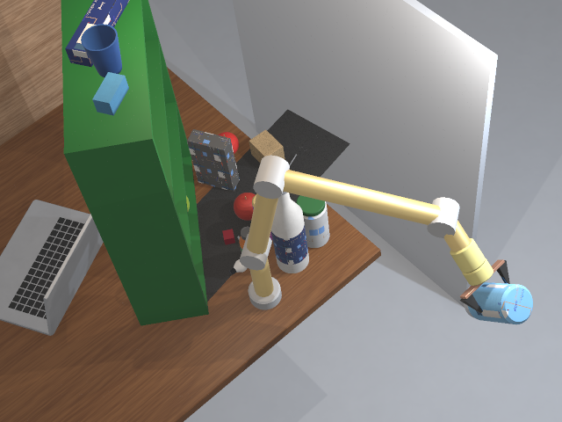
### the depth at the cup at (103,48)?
Estimated at 5.9 feet.

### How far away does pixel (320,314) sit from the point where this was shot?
I'd say 10.1 feet.

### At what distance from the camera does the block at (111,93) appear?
Maybe 6.0 feet.

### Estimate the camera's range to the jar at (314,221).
Close to 7.5 feet.

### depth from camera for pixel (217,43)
12.3 feet or so.

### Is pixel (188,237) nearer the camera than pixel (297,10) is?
Yep

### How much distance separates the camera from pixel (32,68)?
About 8.5 feet from the camera.

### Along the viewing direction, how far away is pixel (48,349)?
7.6 feet from the camera.

